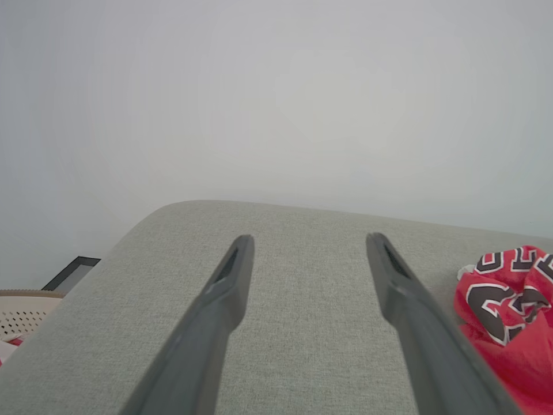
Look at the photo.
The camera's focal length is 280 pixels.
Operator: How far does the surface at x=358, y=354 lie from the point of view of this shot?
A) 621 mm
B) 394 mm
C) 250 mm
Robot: C)
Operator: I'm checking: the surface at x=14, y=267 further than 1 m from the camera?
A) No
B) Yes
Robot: A)
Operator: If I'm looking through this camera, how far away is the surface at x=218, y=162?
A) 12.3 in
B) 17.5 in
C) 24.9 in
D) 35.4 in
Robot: C)
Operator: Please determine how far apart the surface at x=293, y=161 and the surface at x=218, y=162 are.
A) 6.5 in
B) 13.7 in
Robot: A)
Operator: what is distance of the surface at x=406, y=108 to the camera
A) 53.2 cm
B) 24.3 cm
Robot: A)
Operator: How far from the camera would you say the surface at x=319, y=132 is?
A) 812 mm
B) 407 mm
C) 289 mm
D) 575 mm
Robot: D)
